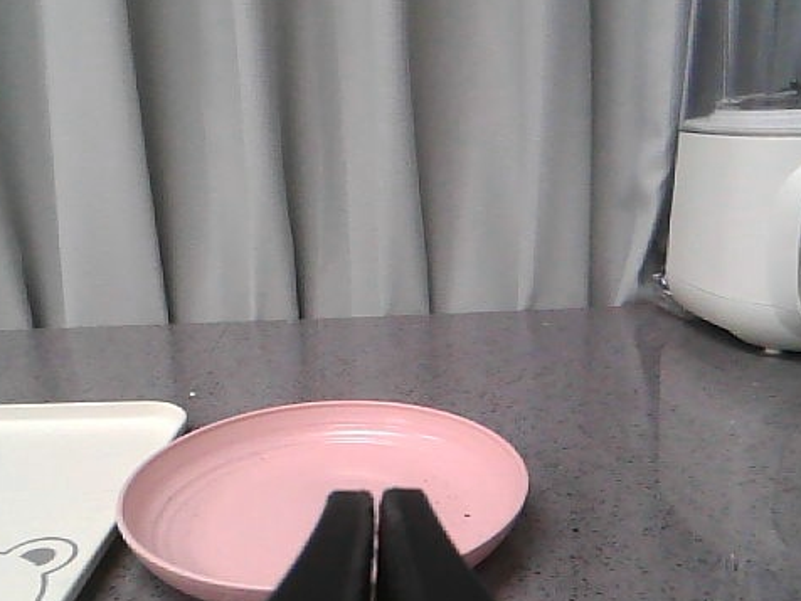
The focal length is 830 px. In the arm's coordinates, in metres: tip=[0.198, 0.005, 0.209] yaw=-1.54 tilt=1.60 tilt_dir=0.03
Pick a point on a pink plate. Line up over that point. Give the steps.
Pink plate: pixel (219, 512)
Going straight down, the gripper lands: below the image
Offset right in the image ≈ -0.086 m
Offset up in the image ≈ 0.270 m
Image right, in the arm's axes = (cos(yaw), sin(yaw)) = (cos(-1.54), sin(-1.54)) = (0.031, -1.000)
Image up, in the arm's axes = (-sin(yaw), cos(yaw)) = (1.000, 0.031)
Move = offset right × image right + offset up × image up = -0.086 × (0.031, -1.000) + 0.270 × (1.000, 0.031) = (0.267, 0.094) m
Target = tip + move = (0.198, 0.005) + (0.267, 0.094) = (0.465, 0.099) m
Distance to move = √(0.267² + 0.094²) = 0.283 m
Lined up to begin with (within 0.02 m)? 0.283 ≥ 0.02, so no
